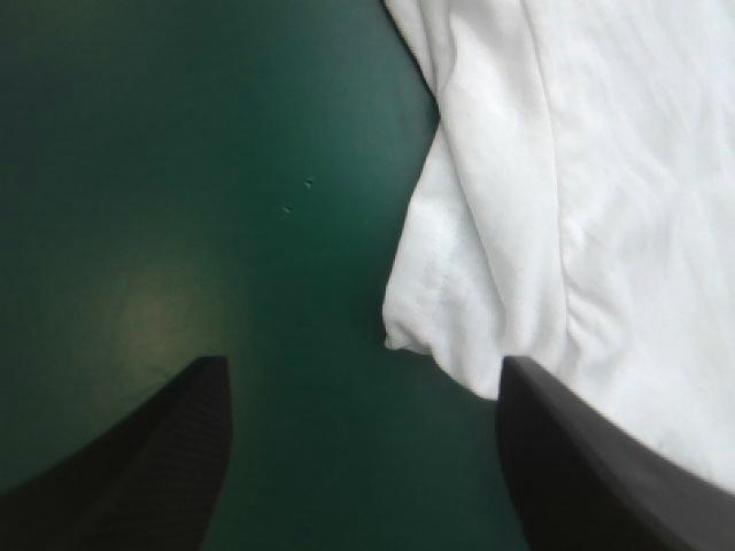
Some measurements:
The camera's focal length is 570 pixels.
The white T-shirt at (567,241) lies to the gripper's right.
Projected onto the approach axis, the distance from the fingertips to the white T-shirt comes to 3.5 inches.
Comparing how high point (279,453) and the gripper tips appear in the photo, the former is lower.
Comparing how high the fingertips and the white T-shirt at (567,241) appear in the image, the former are lower.
